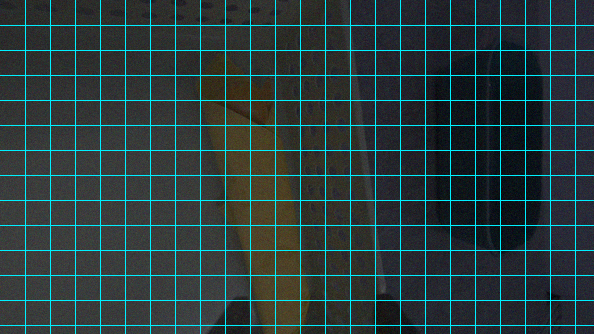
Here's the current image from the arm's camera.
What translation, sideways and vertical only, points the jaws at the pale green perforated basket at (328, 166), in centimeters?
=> 1.7 cm to the right / 1.0 cm up
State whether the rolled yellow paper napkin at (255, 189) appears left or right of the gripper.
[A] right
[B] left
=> [B] left
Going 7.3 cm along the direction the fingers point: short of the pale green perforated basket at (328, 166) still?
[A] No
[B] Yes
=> [B] Yes
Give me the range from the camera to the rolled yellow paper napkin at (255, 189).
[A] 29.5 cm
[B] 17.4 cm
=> [B] 17.4 cm
